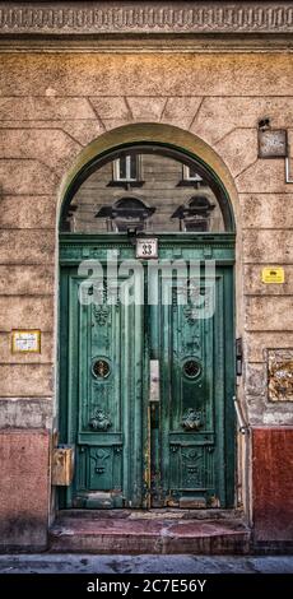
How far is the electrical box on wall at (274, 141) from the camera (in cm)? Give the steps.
Edge pixels: (257, 143), (287, 143)
Actual size ≈ 29.0 cm
Size in the image = 287 − 257 = 30 px
Focal length ≈ 660 px
Depth = focal length × actual size / size in the image = 660 × 29.0 / 30 = 638.0 cm
